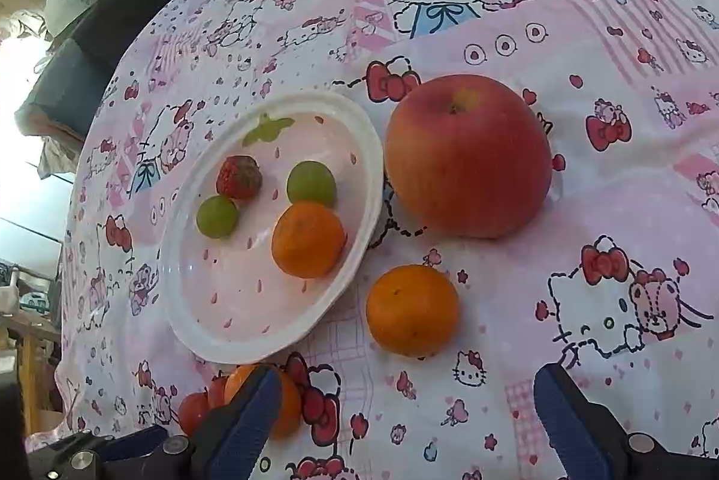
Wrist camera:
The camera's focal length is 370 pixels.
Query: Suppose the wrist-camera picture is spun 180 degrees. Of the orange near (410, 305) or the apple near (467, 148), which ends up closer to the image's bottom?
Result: The apple.
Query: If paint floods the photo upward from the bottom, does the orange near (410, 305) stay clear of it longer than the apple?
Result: No.
